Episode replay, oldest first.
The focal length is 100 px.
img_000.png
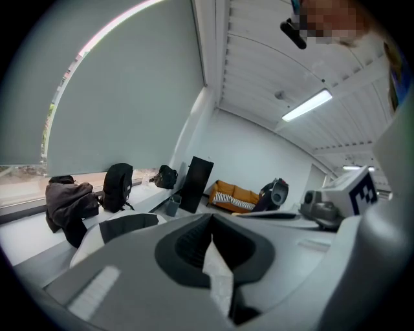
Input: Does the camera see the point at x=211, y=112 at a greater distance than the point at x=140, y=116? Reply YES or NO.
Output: YES.
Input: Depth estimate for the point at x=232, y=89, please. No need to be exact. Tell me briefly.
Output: 2.0m, roughly.
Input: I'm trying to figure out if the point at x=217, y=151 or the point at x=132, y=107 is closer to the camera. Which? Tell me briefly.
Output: That's the point at x=132, y=107.
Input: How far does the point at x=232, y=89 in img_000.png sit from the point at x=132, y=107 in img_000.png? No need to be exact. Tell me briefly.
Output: I'd say 2.3m.
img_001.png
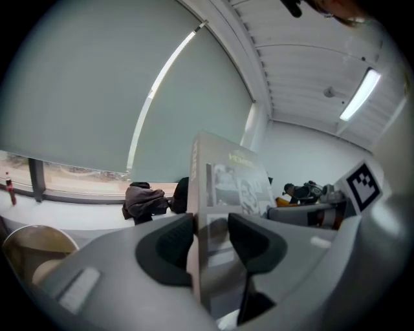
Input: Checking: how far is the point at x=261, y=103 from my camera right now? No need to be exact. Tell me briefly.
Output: Estimated at 1.8m.
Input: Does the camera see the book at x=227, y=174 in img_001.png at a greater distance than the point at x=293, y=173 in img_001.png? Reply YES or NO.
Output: NO.
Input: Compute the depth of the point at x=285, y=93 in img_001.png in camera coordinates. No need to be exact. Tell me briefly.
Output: Approximately 1.5m.
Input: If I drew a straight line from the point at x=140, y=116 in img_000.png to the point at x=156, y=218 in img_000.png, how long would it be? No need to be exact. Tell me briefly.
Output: Around 0.9m, point to point.
